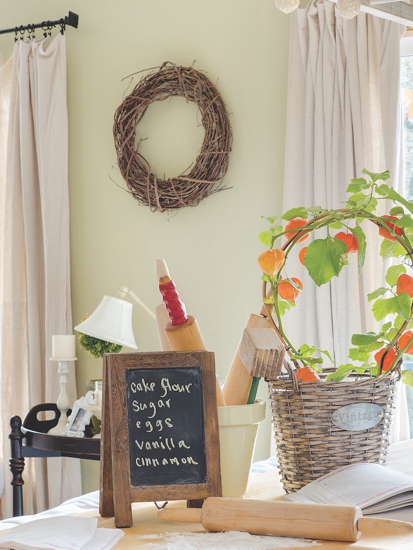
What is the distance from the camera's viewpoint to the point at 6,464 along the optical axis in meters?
4.80

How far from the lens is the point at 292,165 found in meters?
4.00

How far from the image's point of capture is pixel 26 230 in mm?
4727

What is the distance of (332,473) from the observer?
177 centimetres

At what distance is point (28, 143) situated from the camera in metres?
4.78

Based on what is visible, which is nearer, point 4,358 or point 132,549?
point 132,549

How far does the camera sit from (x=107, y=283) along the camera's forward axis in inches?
186

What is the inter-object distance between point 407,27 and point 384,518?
104 inches

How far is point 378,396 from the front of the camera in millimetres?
1820

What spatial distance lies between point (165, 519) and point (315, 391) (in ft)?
1.09

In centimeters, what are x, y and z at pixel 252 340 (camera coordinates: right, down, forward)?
(8, 11, 179)

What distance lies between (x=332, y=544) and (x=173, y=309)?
0.50m

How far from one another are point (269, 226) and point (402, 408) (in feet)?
3.28

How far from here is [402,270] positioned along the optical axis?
196cm

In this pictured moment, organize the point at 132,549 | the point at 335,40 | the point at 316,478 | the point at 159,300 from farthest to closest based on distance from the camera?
the point at 159,300, the point at 335,40, the point at 316,478, the point at 132,549

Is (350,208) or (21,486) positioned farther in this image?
(21,486)

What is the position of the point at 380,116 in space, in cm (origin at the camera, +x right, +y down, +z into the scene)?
(65, -60, 387)

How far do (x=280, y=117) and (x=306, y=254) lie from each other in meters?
2.47

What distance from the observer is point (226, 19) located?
14.3 feet

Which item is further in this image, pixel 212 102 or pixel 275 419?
pixel 212 102

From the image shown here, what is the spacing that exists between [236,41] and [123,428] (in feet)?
9.74

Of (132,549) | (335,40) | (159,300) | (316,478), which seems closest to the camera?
(132,549)

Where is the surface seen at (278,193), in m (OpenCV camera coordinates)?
(0.29, -0.33, 4.19)
